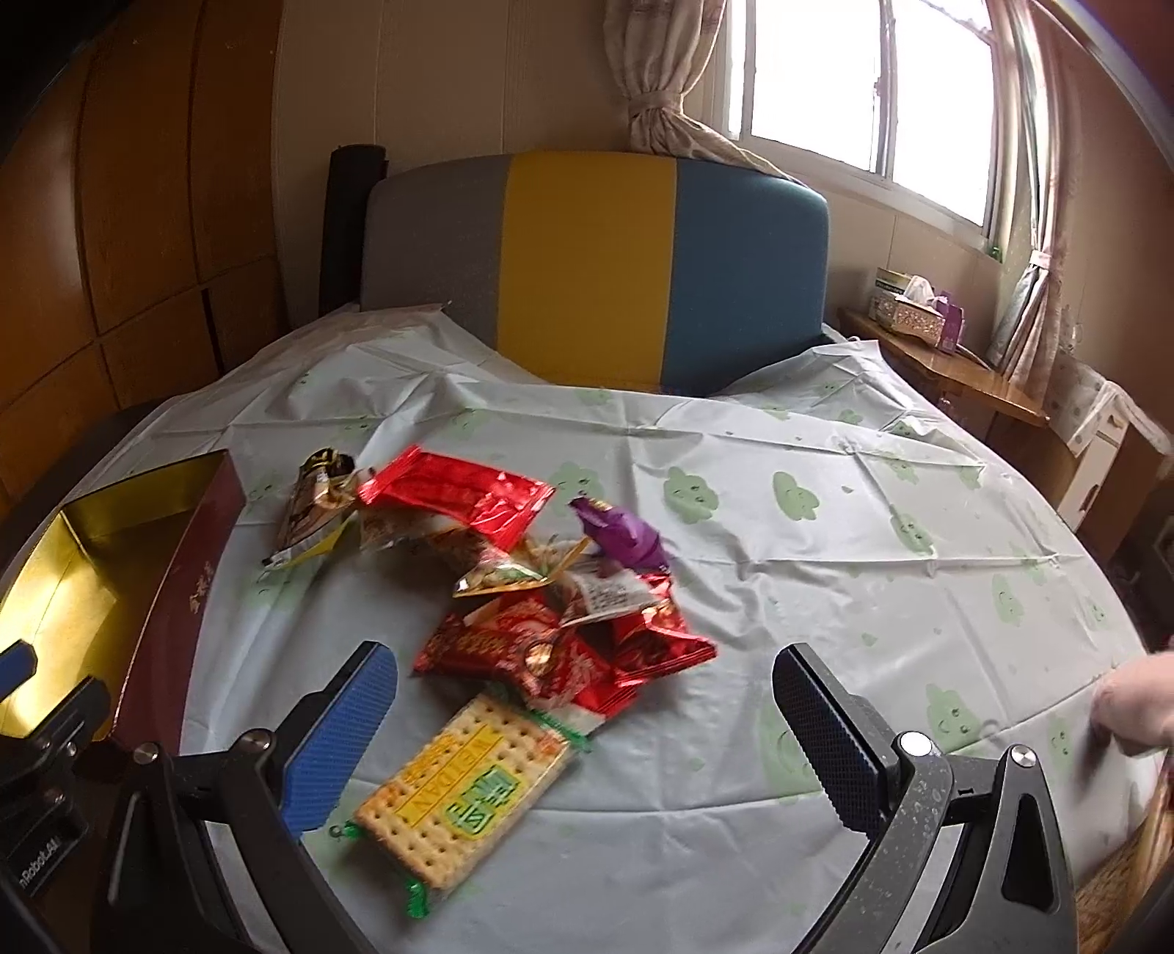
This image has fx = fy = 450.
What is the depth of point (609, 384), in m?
0.988
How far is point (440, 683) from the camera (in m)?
0.210
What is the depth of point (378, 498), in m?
0.271
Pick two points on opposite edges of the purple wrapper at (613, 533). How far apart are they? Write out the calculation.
True span ≈ 7.4 cm
Endpoints: (569, 508), (669, 564)
Apparent span = sqrt((669 - 569)^2 + (564 - 508)^2) = 115 px
